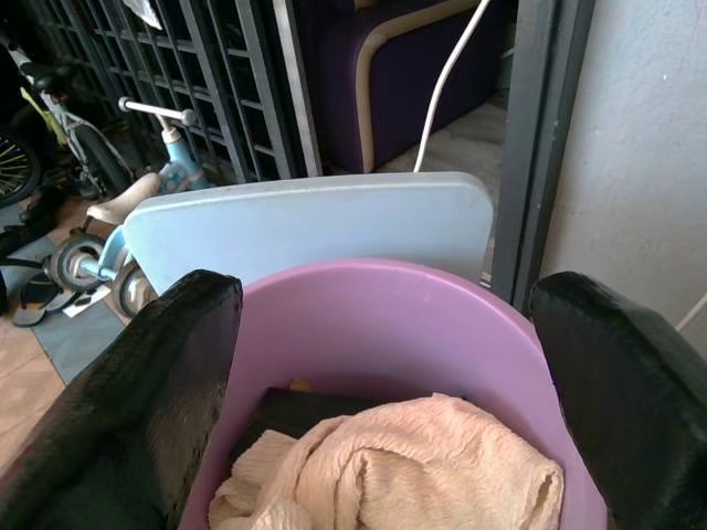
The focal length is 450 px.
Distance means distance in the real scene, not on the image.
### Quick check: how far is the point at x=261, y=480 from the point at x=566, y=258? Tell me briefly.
About 68.0 centimeters, straight-line.

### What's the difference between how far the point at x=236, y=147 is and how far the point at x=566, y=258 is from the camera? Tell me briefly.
Something like 53.7 centimeters.

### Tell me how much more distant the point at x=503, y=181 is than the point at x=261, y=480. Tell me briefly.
38.3 centimeters more distance.

